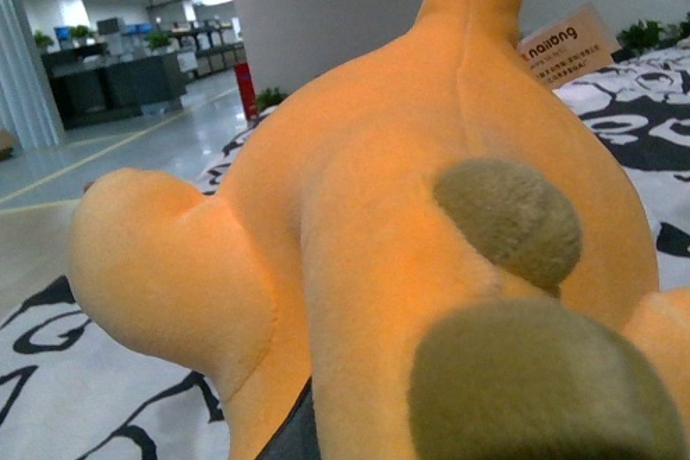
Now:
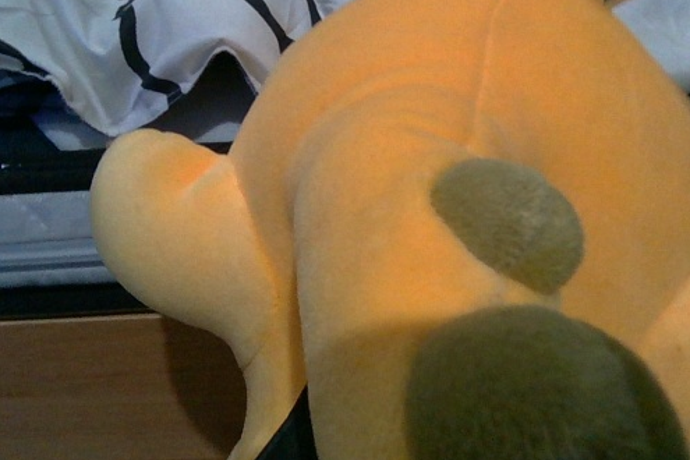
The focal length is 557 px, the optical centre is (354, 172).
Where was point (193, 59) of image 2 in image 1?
out of view
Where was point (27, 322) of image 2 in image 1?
out of view
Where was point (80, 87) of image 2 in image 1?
out of view
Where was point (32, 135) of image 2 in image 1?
out of view
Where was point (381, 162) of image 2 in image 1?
moved
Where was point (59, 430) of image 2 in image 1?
out of view
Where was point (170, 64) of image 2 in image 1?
out of view
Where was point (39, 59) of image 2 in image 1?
out of view
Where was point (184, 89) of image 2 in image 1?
out of view
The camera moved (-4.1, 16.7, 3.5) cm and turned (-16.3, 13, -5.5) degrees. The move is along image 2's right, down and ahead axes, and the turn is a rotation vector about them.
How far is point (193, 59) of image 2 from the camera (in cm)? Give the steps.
In image 1: out of view, so can't triangulate
Estimated depth: about 20.9 cm
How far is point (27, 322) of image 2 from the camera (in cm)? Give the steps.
In image 1: out of view, so can't triangulate
Estimated depth: about 25.1 cm
